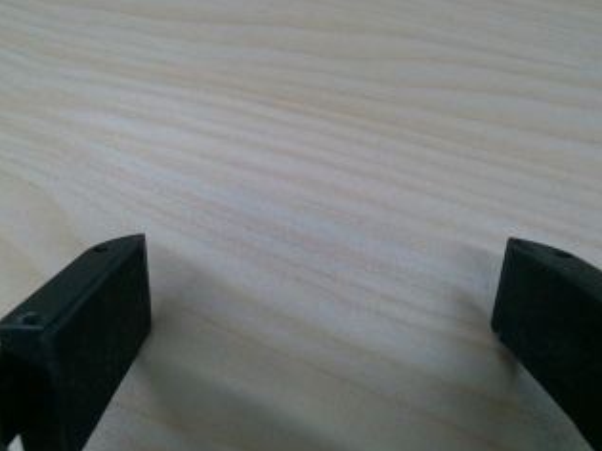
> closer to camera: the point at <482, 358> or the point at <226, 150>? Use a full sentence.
Measured from the camera, the closer of the point at <482, 358> and the point at <226, 150> is the point at <482, 358>.
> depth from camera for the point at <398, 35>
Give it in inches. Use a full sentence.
The distance between the lens and the point at <398, 35> is 6.1 inches.
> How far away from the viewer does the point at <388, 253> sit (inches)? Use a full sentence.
The point at <388, 253> appears at a camera distance of 4.3 inches.
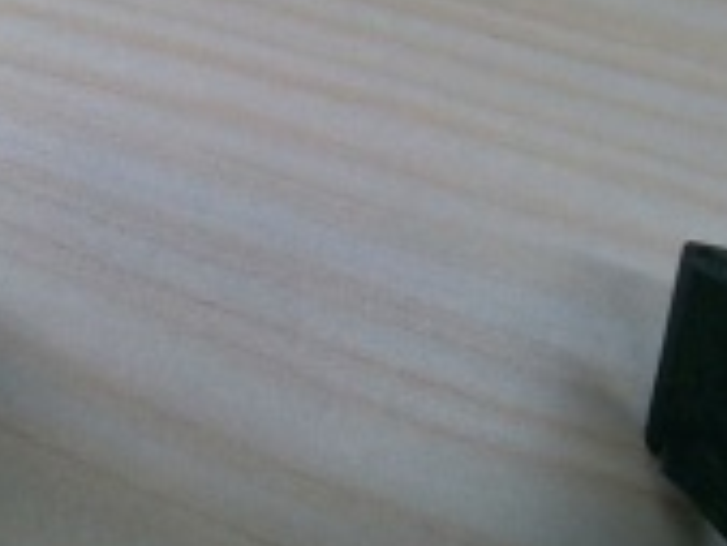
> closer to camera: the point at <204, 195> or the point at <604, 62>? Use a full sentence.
Measured from the camera, the closer of the point at <204, 195> and the point at <604, 62> is the point at <204, 195>.
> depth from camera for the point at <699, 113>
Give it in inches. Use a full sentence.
The distance between the lens and the point at <699, 113> is 5.1 inches.
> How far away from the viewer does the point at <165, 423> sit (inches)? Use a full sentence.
The point at <165, 423> appears at a camera distance of 3.9 inches.
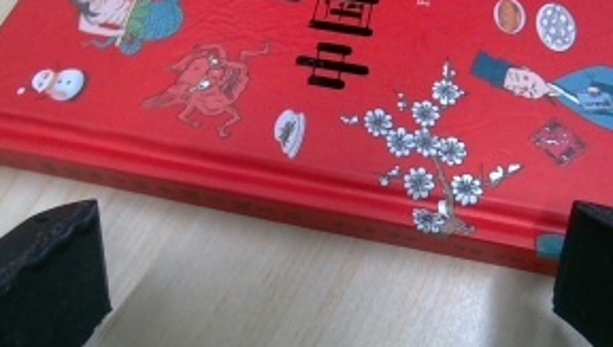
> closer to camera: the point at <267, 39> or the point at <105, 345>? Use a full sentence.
Measured from the camera, the closer of the point at <267, 39> and the point at <105, 345> is the point at <105, 345>.
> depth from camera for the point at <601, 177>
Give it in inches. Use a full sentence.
The distance between the lens and the point at <601, 177> is 4.1 inches.
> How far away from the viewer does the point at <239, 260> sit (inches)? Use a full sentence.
The point at <239, 260> appears at a camera distance of 4.0 inches.
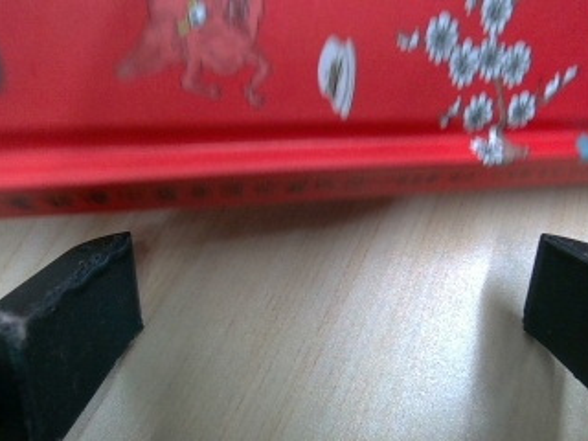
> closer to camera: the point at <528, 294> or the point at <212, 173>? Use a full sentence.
Measured from the camera, the closer of the point at <528, 294> and the point at <212, 173> is the point at <212, 173>.
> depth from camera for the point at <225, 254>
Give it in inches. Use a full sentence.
The distance between the lens and the point at <225, 254> is 4.0 inches.
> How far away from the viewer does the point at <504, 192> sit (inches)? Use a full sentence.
The point at <504, 192> appears at a camera distance of 4.3 inches.
